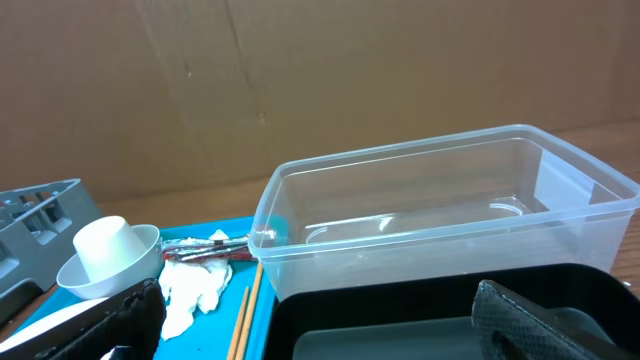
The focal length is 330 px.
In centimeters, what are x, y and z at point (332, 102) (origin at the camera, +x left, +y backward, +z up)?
(-2.8, -58.0, 13.6)

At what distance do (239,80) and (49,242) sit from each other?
1.250 feet

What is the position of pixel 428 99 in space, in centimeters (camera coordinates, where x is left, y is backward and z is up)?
(-19.5, -56.7, 13.9)

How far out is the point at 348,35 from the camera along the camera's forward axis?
52.7cm

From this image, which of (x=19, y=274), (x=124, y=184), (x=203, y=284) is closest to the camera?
(x=203, y=284)

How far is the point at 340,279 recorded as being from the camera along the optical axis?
287 mm

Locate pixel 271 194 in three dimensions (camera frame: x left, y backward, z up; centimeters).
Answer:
(5.0, -35.9, -1.7)

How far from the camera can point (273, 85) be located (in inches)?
22.50

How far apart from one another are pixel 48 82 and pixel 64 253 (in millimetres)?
332

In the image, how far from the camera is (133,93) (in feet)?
1.947

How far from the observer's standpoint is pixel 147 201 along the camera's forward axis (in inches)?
26.28

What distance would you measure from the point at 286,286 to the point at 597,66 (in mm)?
605

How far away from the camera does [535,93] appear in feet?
1.804

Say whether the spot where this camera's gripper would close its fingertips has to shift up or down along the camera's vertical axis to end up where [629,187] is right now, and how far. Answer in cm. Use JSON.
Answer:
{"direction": "up", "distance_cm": 2.8}

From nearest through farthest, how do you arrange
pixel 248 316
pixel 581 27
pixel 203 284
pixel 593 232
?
1. pixel 593 232
2. pixel 248 316
3. pixel 203 284
4. pixel 581 27

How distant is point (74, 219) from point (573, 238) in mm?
649

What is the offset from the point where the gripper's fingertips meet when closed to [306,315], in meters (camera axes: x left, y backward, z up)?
(0.009, -0.196, -0.088)

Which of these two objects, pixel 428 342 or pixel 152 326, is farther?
pixel 428 342

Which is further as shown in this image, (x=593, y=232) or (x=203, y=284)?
(x=203, y=284)

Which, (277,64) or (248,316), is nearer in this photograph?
(248,316)

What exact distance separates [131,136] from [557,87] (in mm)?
781

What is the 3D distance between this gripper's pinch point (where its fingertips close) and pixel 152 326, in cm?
4.6

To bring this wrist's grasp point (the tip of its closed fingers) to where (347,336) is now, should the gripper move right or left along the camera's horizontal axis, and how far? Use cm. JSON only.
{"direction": "right", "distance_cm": 2.7}

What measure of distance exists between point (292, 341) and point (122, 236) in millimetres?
243

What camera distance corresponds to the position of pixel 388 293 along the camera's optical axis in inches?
10.85

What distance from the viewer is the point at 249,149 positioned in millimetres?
631

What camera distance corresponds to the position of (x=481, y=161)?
1.330ft
